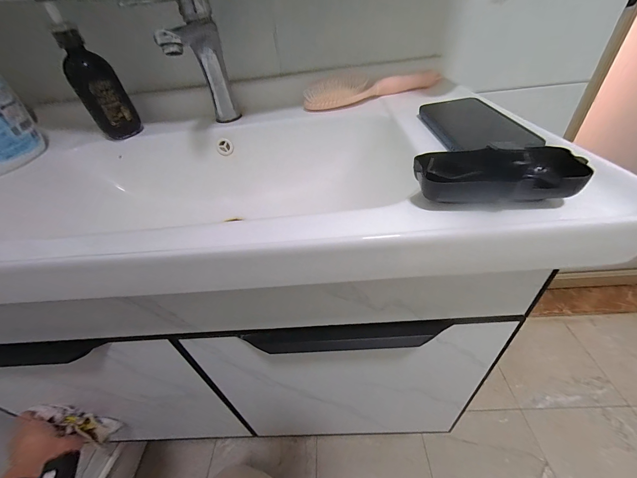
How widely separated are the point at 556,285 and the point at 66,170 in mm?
1471

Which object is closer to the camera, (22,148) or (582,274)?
(22,148)

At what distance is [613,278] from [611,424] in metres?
0.542

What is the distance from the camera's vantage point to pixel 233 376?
1.191ft

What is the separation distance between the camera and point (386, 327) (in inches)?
11.27

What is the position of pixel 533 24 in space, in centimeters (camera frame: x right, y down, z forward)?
(35.4, -35.3, 44.4)

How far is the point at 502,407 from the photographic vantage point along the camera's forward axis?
757 mm

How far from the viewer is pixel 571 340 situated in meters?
0.880

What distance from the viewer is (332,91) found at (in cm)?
45.7

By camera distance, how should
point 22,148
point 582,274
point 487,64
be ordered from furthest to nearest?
point 582,274, point 487,64, point 22,148

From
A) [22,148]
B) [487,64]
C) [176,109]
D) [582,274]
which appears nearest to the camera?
[22,148]

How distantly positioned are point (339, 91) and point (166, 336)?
0.441m

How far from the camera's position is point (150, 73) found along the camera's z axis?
1.692 feet

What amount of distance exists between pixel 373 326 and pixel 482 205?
0.159 meters

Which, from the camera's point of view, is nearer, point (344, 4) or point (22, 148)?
point (22, 148)

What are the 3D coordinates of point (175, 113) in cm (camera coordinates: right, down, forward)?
(-29.6, -25.9, 55.8)

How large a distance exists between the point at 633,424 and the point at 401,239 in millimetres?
1053

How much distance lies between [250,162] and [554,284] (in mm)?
1192

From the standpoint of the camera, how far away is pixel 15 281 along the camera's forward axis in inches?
7.49

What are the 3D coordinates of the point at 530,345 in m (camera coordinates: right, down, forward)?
(0.687, 0.345, 0.871)

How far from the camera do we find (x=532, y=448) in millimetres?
695

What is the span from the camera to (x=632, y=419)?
2.344 ft

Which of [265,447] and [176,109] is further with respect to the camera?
[265,447]
